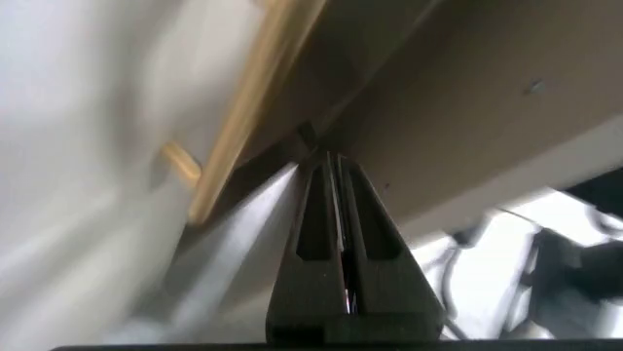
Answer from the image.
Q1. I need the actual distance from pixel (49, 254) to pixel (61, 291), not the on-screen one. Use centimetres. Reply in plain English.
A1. Measured in 3D, the distance from pixel (49, 254) to pixel (61, 291) is 5.7 cm.

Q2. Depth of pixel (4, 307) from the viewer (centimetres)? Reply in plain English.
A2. The distance from the camera to pixel (4, 307) comes out to 12.8 cm.

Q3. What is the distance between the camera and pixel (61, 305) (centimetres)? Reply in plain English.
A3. The z-distance from the camera to pixel (61, 305) is 18.2 cm.

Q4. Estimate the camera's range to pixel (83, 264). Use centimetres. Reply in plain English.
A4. The camera sees pixel (83, 264) at a depth of 16.1 cm.

